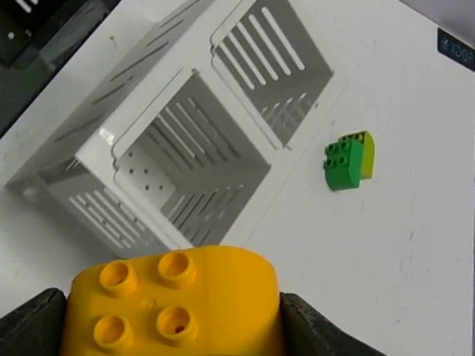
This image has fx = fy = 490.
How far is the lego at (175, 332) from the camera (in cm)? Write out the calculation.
Physical span ≈ 5.5 cm
Edges: (63, 345), (278, 321)
Span in the image = sqrt((278 - 63)^2 + (345 - 321)^2) = 216 px
Distance = focal length * physical span / span in the image = 490 * 5.5 / 216 = 12.5 cm
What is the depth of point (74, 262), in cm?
36.4
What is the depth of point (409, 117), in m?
0.619
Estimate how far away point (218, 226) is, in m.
0.291
